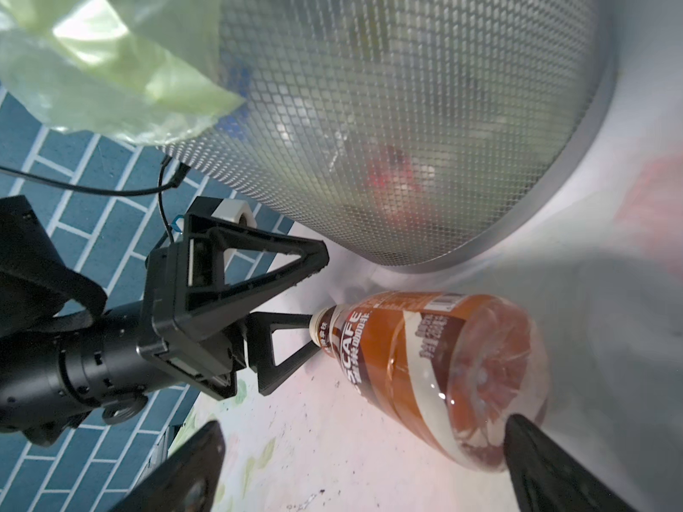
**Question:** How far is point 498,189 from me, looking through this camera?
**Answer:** ~13.9 cm

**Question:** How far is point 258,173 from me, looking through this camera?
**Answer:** ~13.2 cm

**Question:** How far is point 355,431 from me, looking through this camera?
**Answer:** ~19.0 cm

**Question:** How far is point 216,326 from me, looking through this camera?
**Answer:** ~14.9 cm

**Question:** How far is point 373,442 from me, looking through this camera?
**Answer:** ~17.5 cm

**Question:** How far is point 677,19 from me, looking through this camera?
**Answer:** ~13.5 cm

